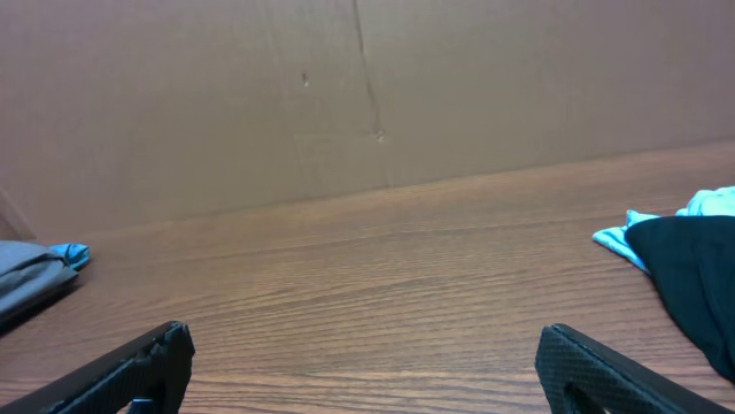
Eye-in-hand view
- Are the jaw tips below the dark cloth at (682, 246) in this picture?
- Yes.
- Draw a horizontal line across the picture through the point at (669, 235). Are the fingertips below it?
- Yes.
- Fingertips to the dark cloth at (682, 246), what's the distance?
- About 363 millimeters.
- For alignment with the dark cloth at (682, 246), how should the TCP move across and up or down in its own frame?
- Right 279 millimeters, down 96 millimeters.
